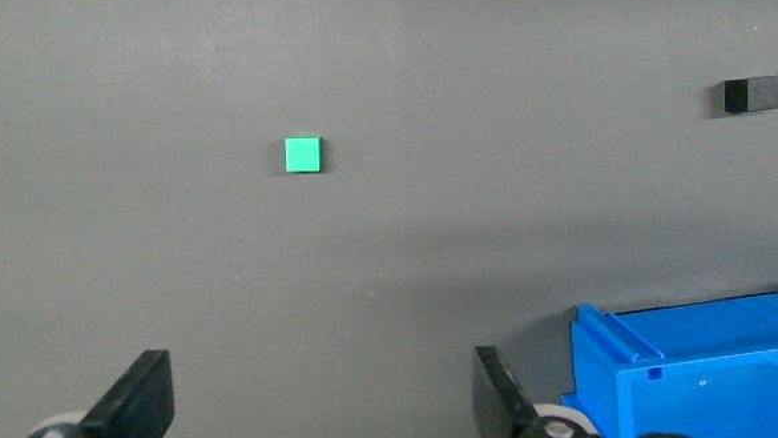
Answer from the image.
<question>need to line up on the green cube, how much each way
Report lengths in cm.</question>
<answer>5.3 cm left, 6.8 cm up.</answer>
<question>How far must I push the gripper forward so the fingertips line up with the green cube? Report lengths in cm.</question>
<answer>42.3 cm.</answer>
